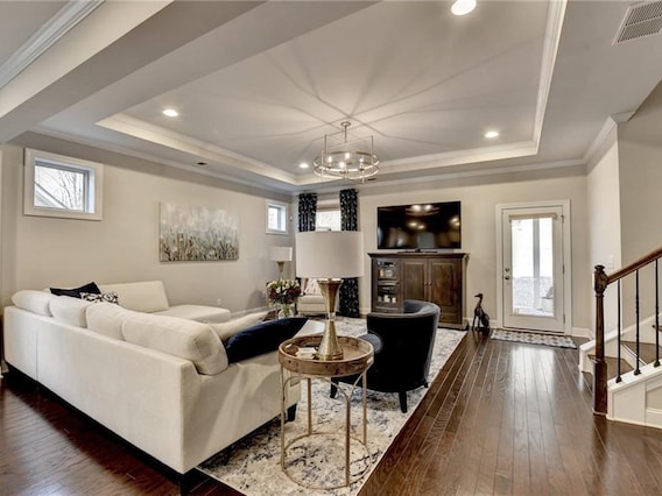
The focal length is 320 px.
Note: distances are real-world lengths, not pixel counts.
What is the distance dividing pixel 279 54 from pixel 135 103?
1.53 metres

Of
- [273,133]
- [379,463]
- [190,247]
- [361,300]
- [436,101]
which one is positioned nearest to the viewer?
[379,463]

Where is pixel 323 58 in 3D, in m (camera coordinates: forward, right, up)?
(2.63, -0.06, 1.53)

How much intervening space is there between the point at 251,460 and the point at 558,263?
511cm

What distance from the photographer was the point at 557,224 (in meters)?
4.98

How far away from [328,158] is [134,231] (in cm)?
296

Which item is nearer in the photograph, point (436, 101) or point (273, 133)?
point (436, 101)

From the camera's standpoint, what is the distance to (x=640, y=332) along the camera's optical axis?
315 centimetres

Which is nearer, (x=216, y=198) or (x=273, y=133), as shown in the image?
(x=273, y=133)

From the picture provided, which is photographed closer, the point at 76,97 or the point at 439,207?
the point at 76,97

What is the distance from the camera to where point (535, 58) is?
8.51 ft

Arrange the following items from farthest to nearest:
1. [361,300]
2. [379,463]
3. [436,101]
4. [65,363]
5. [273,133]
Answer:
[361,300], [273,133], [436,101], [65,363], [379,463]

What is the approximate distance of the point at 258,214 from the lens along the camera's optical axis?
21.8ft

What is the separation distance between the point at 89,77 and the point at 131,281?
3.03m

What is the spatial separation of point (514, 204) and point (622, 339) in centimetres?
262

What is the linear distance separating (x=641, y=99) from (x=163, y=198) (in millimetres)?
5804

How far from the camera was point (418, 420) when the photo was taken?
2.52 meters

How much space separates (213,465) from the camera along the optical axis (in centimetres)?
200

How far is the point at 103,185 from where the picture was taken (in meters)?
4.34

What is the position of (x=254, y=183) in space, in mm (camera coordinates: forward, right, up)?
(6517, -1511, 1292)

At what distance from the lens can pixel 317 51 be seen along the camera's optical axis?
2.54 meters

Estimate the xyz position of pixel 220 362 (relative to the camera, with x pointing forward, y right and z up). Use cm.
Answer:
(191, -64, -67)

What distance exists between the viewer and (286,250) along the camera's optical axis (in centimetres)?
663
